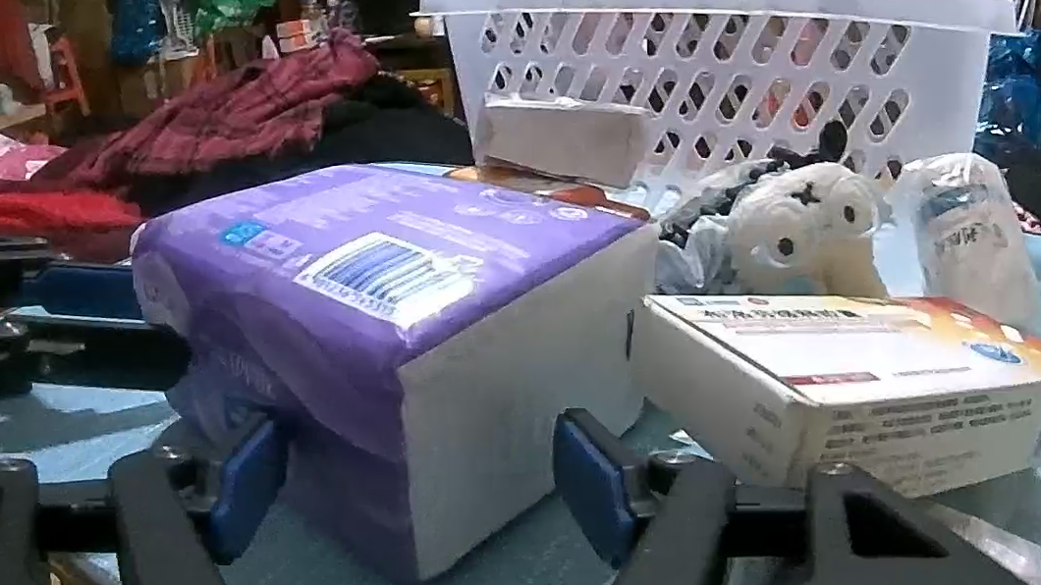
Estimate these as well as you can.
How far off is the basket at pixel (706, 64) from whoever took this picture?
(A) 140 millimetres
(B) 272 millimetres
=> (B) 272 millimetres
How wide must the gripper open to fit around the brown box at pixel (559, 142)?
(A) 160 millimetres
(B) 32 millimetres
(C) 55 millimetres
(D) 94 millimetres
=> (B) 32 millimetres
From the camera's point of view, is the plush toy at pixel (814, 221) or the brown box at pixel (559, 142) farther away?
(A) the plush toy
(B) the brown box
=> (B) the brown box
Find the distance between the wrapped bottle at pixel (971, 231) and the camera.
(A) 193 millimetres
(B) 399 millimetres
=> (A) 193 millimetres
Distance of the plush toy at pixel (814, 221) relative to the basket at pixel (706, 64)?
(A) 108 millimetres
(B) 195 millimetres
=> (A) 108 millimetres
